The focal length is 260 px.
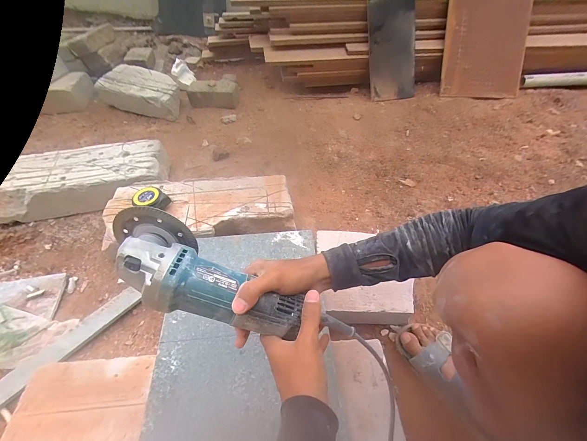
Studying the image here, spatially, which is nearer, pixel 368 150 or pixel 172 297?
pixel 172 297

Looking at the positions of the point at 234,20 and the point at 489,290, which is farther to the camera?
the point at 234,20

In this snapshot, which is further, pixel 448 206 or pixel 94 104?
pixel 94 104

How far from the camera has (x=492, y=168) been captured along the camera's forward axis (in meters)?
0.964

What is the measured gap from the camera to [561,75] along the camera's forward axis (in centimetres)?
141.6

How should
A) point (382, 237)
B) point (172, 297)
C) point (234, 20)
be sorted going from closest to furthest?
point (172, 297)
point (382, 237)
point (234, 20)

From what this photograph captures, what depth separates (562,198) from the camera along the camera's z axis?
235mm

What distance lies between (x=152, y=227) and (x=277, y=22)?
1.514m

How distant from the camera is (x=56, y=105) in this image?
46.47 inches

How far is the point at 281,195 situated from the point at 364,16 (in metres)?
1.232

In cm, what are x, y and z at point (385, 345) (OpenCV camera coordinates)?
(19.7, 26.6, 56.6)

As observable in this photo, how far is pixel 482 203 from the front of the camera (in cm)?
88.3

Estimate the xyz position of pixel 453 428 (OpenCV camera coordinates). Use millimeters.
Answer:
(289, 376, 481)

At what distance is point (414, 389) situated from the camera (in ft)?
1.685

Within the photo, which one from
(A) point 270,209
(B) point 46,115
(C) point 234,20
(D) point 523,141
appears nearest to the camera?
(A) point 270,209

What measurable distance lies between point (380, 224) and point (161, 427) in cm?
66.2

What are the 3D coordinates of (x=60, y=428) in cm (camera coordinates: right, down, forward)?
(-35.2, 31.3, 39.9)

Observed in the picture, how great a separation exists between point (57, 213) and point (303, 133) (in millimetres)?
894

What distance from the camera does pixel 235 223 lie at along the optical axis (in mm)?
655

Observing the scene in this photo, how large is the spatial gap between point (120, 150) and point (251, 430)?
825 millimetres

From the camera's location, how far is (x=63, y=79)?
3.857ft

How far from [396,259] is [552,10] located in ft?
6.118

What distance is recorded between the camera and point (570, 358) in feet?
0.595
